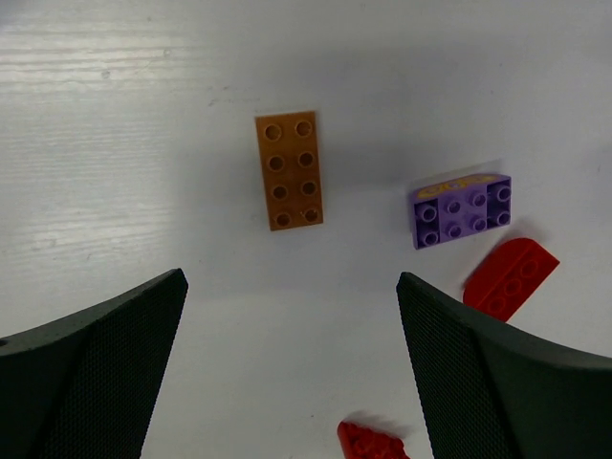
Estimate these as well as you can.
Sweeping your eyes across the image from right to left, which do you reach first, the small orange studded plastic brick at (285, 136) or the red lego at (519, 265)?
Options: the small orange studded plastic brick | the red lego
the red lego
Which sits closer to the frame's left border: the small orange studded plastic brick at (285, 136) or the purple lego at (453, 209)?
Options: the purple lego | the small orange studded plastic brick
the small orange studded plastic brick
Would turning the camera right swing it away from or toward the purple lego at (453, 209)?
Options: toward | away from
toward
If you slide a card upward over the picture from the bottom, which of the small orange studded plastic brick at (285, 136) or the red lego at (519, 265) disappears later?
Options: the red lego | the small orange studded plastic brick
the small orange studded plastic brick
